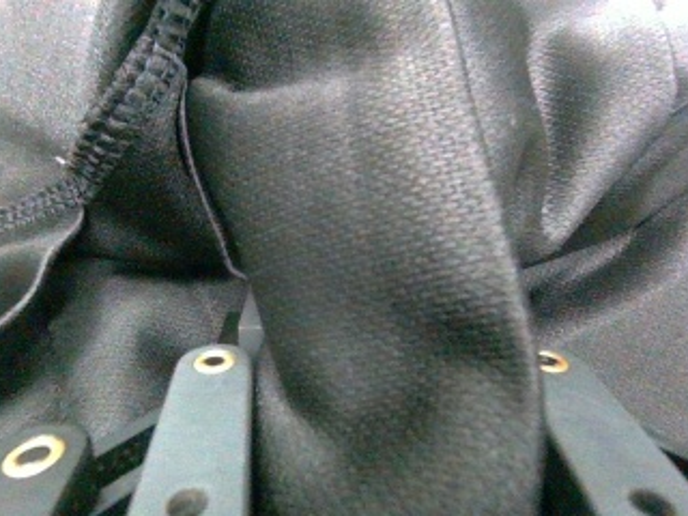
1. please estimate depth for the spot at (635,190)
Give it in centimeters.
about 10.9 centimeters
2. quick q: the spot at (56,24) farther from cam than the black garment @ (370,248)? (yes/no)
yes
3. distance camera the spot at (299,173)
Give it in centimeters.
about 6.9 centimeters
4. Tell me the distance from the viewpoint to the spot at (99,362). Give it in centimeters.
about 9.2 centimeters
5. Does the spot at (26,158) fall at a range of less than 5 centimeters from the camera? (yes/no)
no
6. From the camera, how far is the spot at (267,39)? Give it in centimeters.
about 7.3 centimeters
